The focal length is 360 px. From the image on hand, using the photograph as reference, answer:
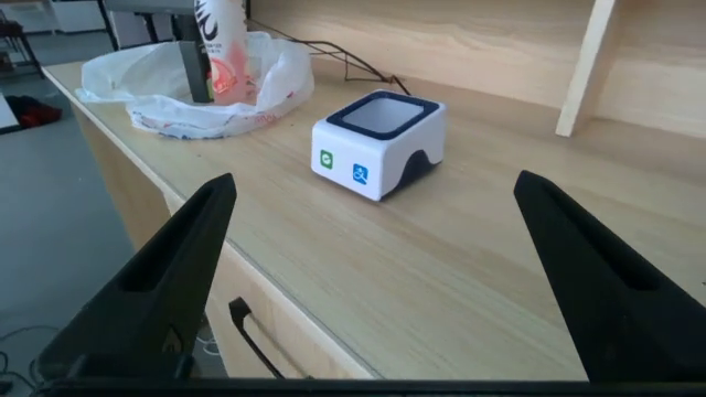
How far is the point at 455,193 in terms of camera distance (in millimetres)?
333

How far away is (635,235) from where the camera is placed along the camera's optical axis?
0.890ft

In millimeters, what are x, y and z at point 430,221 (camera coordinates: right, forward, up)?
(64, 297, -17)

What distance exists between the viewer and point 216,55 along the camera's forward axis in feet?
1.63

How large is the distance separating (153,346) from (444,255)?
0.22m

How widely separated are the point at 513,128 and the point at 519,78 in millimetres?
132

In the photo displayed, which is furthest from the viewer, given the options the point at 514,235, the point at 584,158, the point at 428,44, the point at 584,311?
the point at 428,44

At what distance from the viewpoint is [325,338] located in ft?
0.69

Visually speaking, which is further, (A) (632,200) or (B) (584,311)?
(A) (632,200)

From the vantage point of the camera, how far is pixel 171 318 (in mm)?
76

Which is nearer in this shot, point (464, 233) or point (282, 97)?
point (464, 233)

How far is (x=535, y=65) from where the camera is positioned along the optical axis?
1.686ft

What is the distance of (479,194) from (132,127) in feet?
1.61

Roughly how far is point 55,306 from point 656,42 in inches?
67.60

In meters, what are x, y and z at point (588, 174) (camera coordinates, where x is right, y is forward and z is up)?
(0.227, 0.350, 0.025)

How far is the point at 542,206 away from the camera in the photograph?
0.11 metres

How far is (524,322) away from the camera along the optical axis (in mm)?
210

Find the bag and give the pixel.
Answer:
(164, 94)

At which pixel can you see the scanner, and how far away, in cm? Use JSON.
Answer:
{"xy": [381, 143], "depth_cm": 30.7}
